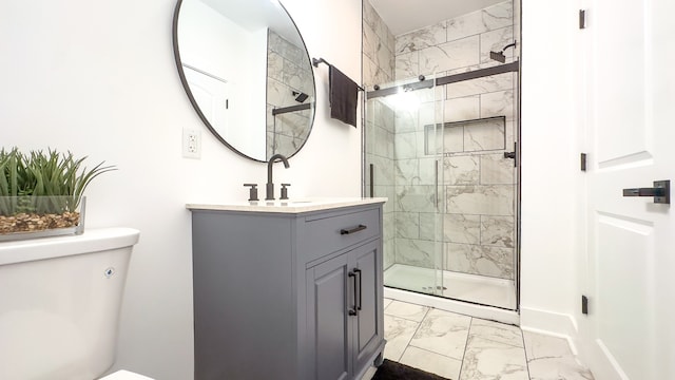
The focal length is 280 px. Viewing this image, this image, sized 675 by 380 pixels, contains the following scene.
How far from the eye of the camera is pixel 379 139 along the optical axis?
2.71 m

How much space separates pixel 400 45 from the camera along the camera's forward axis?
3.21 meters

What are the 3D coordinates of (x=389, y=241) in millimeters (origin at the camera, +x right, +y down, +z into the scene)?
(519, 509, 2768)

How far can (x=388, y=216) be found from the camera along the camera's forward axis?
2.72 metres

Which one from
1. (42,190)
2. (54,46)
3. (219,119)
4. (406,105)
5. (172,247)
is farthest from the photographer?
(406,105)

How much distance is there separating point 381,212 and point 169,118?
104 centimetres

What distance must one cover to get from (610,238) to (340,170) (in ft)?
5.08

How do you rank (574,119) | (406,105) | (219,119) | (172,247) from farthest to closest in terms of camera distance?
(406,105), (574,119), (219,119), (172,247)

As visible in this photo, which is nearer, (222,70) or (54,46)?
(54,46)

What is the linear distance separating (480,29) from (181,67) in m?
2.85

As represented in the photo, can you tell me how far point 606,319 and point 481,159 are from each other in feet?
5.80

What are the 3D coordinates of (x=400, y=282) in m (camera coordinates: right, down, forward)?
(0.56, 0.82, 2.47)

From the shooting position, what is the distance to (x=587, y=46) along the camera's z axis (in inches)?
53.6

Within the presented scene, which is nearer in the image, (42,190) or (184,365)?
(42,190)

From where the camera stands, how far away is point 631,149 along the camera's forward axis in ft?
3.22

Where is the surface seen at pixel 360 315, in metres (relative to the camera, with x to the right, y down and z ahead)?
(0.10, 0.55, 1.23)

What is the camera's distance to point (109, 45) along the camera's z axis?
89 centimetres

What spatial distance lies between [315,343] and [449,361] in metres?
0.93

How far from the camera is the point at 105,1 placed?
0.88 metres

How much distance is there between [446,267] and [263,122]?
237cm

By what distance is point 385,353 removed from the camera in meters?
1.57

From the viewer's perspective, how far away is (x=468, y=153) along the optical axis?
9.05 ft

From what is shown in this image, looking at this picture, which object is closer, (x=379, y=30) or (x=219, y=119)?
(x=219, y=119)
